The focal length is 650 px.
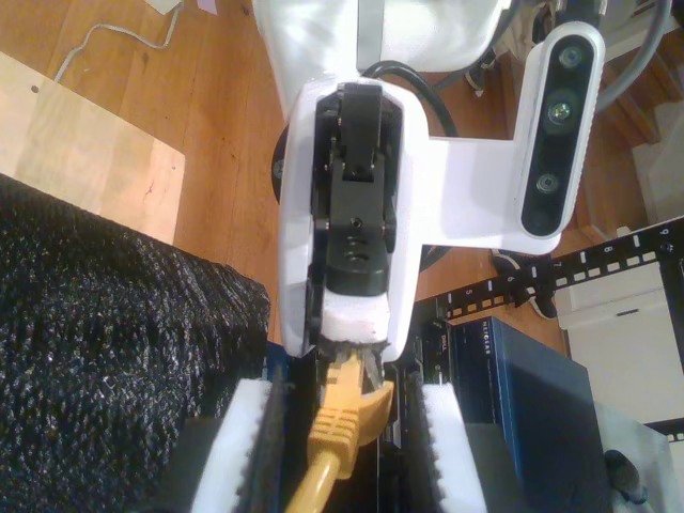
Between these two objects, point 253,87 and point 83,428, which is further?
point 253,87

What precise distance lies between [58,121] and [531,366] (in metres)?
0.544

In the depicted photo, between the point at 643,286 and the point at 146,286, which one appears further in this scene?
the point at 643,286

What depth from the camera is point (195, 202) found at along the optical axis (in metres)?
1.895

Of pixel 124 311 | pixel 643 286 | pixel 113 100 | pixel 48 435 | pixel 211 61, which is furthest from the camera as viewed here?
pixel 643 286

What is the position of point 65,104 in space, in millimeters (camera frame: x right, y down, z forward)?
(-303, -160, 700)

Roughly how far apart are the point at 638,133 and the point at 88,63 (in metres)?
3.274

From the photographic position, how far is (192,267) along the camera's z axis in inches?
24.76

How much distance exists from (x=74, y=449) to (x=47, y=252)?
15.4 cm

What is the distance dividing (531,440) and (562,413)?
0.085m

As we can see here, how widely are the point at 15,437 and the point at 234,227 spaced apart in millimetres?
1540

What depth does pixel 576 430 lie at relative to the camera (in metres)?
0.673

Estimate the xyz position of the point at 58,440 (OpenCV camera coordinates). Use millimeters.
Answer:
(-218, 140, 490)

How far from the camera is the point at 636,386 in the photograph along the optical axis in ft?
9.001

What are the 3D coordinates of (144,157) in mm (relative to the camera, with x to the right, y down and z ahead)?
(-235, -110, 749)

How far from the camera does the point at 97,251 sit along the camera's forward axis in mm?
558

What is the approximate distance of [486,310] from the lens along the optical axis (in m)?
0.632

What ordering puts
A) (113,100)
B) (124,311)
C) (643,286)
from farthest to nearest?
(643,286)
(113,100)
(124,311)

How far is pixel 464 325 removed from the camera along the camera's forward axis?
622 mm

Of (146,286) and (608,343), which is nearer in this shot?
(146,286)

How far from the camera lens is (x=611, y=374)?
9.328ft

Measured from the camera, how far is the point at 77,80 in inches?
67.66

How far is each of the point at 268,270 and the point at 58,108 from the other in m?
1.383
